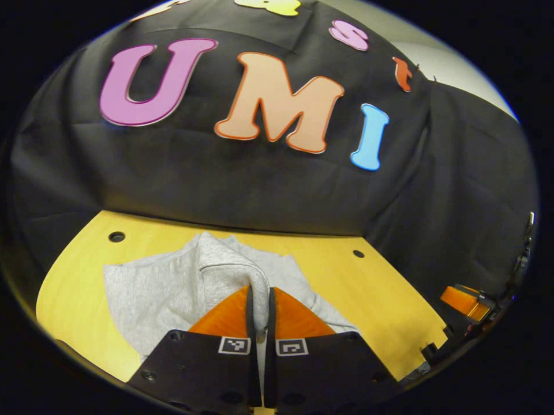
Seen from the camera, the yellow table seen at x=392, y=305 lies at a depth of 37.4 centimetres.
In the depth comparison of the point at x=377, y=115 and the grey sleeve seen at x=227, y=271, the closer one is the grey sleeve seen at x=227, y=271.
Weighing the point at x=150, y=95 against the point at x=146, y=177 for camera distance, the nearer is the point at x=150, y=95.
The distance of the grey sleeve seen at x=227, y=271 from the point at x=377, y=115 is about 70.8 centimetres.
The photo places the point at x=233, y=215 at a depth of 52.0 centimetres.
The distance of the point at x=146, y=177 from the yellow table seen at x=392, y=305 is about 78.6 centimetres.
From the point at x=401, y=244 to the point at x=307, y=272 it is 57.1 centimetres.
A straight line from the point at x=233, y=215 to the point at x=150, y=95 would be 45.1 centimetres long.
